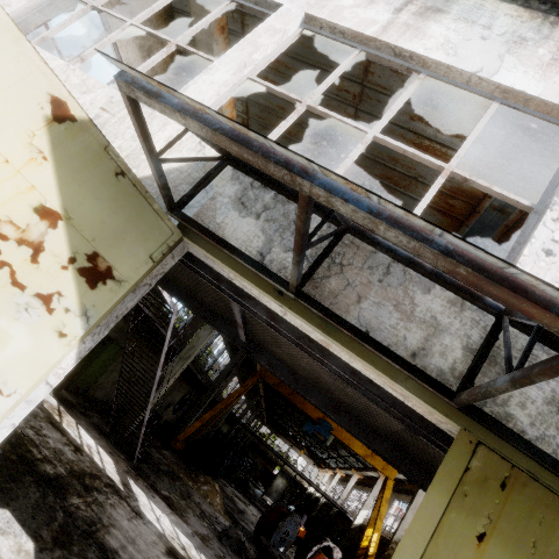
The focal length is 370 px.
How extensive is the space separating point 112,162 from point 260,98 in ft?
25.8

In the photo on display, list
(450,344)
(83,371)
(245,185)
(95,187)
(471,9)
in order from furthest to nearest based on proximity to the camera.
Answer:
1. (83,371)
2. (471,9)
3. (245,185)
4. (450,344)
5. (95,187)

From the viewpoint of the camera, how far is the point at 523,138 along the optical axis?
7015 millimetres

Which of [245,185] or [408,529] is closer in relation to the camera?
[408,529]

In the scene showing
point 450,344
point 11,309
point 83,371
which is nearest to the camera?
point 11,309

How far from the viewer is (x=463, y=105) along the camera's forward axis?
7.13m

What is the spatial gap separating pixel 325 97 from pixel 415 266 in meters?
6.63

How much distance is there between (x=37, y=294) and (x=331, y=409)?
397cm

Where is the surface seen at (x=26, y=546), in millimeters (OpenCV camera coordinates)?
(-3396, 3570, 4637)

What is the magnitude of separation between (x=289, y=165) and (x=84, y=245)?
6.31 ft

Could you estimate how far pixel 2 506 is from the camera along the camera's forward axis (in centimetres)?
495

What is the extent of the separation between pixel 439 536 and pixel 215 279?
2.72m

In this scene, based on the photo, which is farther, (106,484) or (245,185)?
(106,484)

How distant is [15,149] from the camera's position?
8.12 ft

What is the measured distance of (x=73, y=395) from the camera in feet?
44.8

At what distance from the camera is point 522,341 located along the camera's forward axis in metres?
3.17

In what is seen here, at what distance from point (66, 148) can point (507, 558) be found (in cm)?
412

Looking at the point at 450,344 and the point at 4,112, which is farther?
the point at 450,344

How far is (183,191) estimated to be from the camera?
3791mm

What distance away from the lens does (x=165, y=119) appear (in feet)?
14.0

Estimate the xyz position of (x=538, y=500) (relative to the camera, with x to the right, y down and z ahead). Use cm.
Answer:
(170, 147, 266)

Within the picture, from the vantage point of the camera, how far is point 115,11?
312 inches

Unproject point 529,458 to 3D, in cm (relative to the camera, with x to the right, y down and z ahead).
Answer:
(171, 124, 277)
